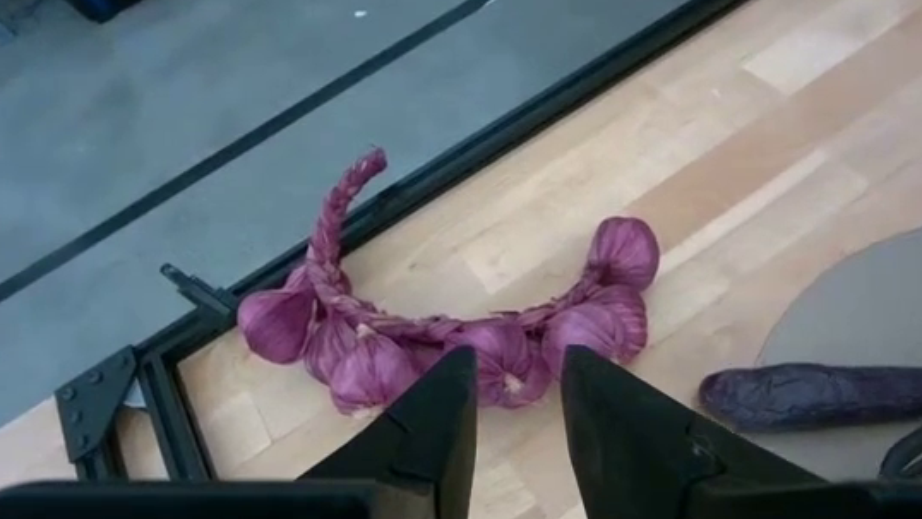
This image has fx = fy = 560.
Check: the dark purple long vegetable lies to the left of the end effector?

No

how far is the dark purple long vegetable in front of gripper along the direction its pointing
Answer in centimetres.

The approach-axis offset between the TCP and the dark purple long vegetable is 16.3 centimeters.

